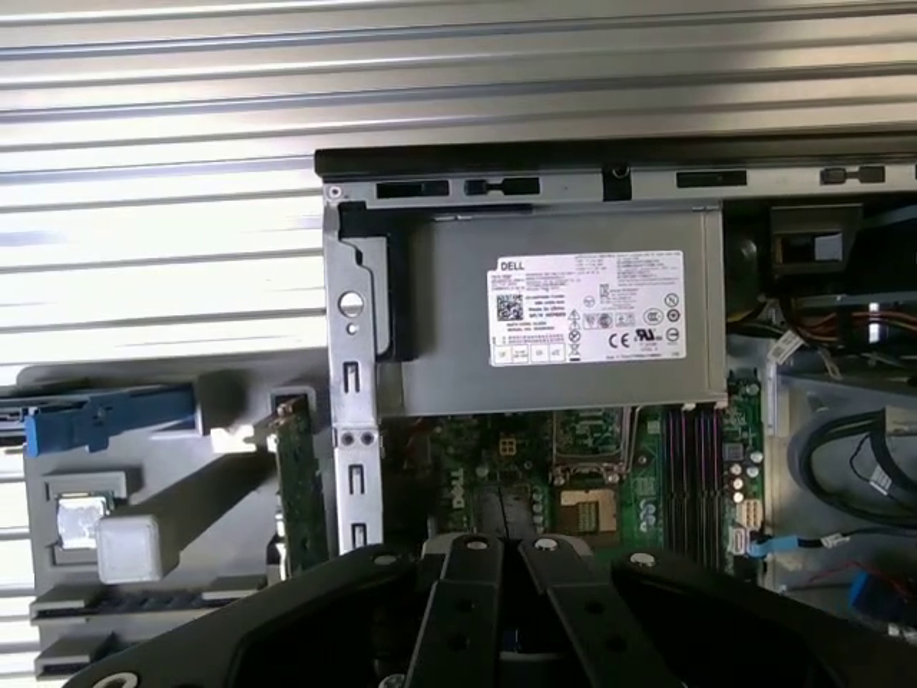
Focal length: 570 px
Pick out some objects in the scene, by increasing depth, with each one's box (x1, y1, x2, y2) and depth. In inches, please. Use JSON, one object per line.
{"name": "blue plastic part", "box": [23, 386, 196, 457], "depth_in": 9.6}
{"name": "green circuit board", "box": [272, 397, 328, 575], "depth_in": 12.6}
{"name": "blue plastic part", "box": [848, 570, 870, 609], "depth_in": 14.0}
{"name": "blue plastic part", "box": [748, 536, 800, 559], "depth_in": 14.1}
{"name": "black cable", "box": [870, 411, 917, 496], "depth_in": 14.1}
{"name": "black cable", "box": [726, 321, 785, 338], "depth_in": 14.4}
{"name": "green motherboard", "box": [423, 376, 764, 576], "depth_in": 14.5}
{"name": "green circuit board", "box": [428, 408, 663, 558], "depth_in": 14.6}
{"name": "green circuit board", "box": [722, 376, 765, 578], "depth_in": 14.6}
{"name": "black cable", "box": [791, 413, 917, 530], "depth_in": 14.9}

